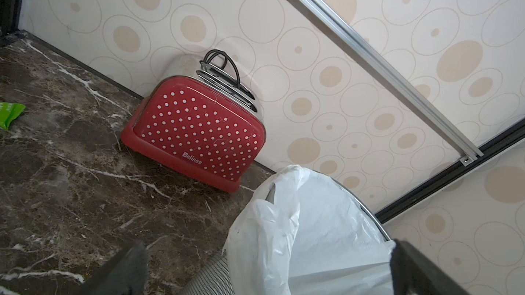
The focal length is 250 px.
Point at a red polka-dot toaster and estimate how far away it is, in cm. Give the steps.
Position in the image: (195, 127)
Edge pixels: (155, 87), (260, 147)
Span in the image = √((260 - 155)² + (147 - 87)²) = 121 px
Real span ≈ 23.7 cm
Depth = focal length · real span / span in the image = 250 · 23.7 / 121 = 49.0 cm
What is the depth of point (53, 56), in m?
0.531
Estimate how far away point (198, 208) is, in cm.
52.0
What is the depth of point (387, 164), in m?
0.817
